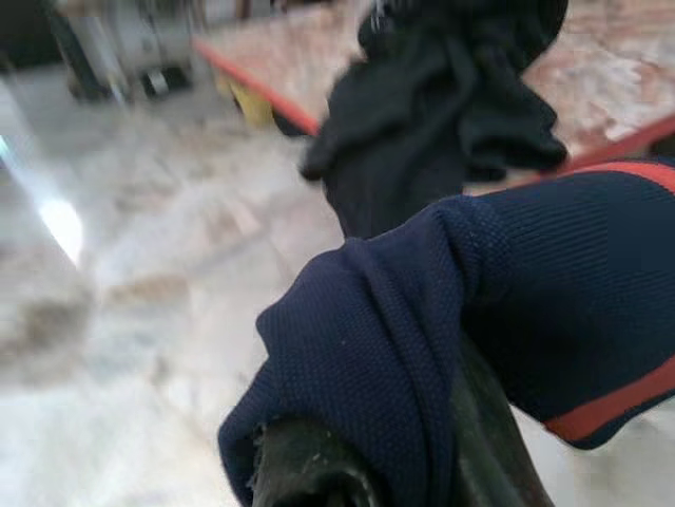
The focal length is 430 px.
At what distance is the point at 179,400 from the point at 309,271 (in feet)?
3.58

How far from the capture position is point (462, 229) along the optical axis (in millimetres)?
70

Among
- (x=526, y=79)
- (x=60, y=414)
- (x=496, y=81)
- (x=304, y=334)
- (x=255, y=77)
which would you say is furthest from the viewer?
(x=60, y=414)

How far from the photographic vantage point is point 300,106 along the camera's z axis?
18.07 inches

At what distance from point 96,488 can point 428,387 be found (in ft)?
3.58

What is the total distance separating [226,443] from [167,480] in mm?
997

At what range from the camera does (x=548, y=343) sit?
3.10 inches

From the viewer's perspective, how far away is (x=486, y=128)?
0.28 m

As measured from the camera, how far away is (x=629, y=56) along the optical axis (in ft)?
1.46

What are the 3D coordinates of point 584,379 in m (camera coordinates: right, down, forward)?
(0.046, 0.025, 0.082)

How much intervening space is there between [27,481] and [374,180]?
3.509 feet

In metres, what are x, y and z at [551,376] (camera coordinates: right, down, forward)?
(0.040, 0.024, 0.082)

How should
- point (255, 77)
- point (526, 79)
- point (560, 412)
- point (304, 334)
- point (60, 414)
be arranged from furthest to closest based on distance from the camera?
point (60, 414) → point (255, 77) → point (526, 79) → point (560, 412) → point (304, 334)

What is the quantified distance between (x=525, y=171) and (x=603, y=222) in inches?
8.99

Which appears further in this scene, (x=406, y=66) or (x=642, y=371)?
(x=406, y=66)

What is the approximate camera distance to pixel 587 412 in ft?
0.28

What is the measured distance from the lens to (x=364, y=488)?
5.7cm

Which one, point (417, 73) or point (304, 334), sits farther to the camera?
point (417, 73)

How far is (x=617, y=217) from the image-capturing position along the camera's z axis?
0.269ft

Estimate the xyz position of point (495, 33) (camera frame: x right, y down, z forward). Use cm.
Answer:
(12.5, -17.8, 35.0)

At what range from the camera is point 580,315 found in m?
0.08
